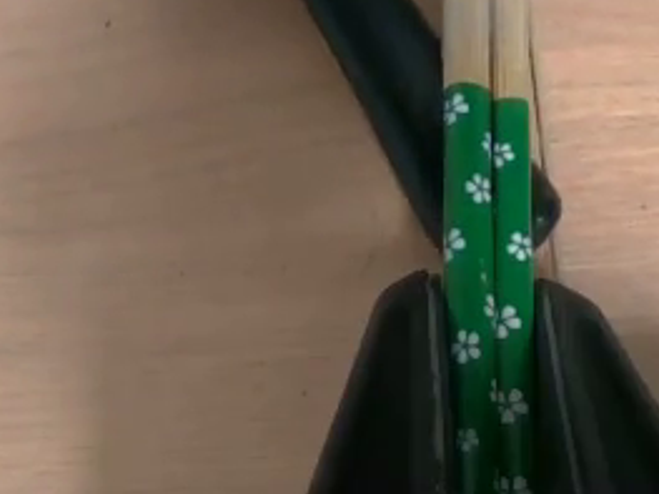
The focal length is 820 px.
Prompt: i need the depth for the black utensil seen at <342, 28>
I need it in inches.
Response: Looks like 6.2 in.

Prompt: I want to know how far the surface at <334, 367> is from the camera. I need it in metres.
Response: 0.145 m from the camera.

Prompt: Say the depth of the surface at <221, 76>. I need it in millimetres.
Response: Roughly 172 mm.

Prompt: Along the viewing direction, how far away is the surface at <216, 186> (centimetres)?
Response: Roughly 16.2 cm.

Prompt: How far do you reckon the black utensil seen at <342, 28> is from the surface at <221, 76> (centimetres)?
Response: They're about 2.8 cm apart.

